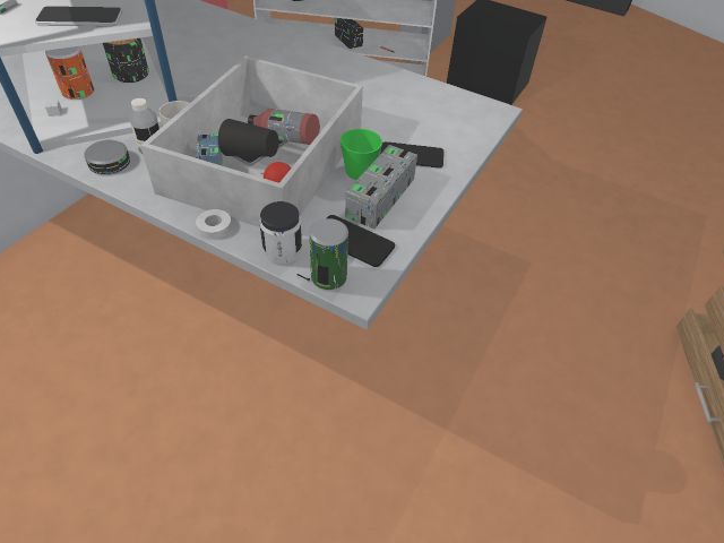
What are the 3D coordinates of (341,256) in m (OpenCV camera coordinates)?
(-0.035, -0.027, 0.963)

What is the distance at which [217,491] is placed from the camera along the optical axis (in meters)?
1.42

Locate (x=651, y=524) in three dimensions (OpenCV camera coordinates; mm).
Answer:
(738, 645, 1397)

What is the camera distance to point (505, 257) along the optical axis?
201.6cm

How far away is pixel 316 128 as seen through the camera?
4.147 feet

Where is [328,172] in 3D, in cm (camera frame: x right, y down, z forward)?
(-7.3, -21.8, 123.6)

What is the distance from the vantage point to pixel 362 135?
4.053 ft

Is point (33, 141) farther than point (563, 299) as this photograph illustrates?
No

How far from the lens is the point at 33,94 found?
137.7cm

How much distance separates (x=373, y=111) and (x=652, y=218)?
54.42 inches

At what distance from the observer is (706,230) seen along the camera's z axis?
2164 millimetres

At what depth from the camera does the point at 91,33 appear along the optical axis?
1.15 m

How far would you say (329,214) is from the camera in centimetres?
116.0

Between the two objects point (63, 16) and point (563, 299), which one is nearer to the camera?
point (63, 16)

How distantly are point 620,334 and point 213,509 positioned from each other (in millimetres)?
1335

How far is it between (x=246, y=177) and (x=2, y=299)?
1.21 meters

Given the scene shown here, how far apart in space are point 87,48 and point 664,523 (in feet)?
6.44

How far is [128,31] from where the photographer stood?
1.16m

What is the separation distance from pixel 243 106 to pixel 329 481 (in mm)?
969

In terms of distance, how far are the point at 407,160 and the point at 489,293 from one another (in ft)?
2.78
